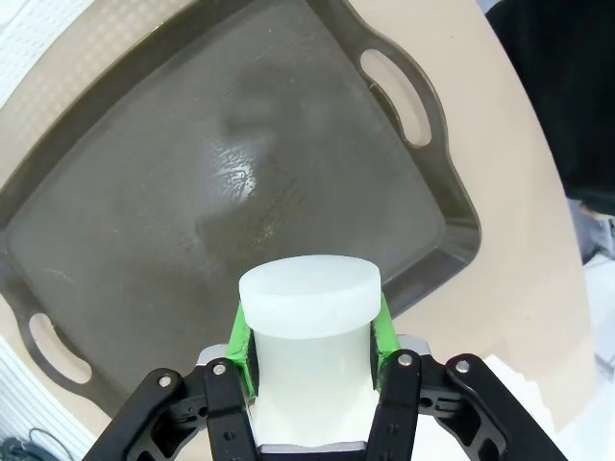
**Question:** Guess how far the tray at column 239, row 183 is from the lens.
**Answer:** Close to 25.5 centimetres.

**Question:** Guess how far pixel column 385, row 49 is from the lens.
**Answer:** Close to 21.0 centimetres.

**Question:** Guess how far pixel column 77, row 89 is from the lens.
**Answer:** Close to 22.3 centimetres.

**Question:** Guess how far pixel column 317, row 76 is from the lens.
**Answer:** Close to 23.9 centimetres.

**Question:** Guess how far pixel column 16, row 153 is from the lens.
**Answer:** Close to 22.8 centimetres.

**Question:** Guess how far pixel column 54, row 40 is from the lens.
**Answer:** Close to 20.5 centimetres.

